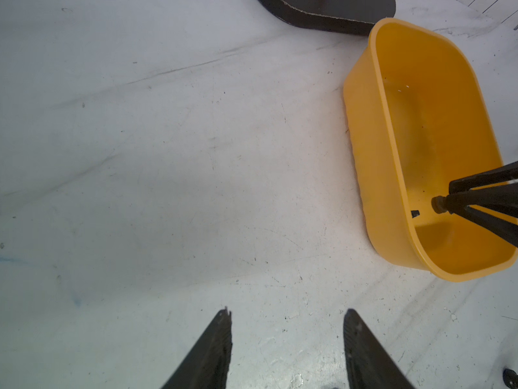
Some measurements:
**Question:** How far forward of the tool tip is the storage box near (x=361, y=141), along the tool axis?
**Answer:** 15.8 cm

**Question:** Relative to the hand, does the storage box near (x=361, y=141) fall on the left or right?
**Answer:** right

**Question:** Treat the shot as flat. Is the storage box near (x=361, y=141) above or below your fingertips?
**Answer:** above

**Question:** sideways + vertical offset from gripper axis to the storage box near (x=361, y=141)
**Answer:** right: 8.2 cm, then up: 3.3 cm

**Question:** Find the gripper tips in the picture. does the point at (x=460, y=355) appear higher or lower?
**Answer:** lower

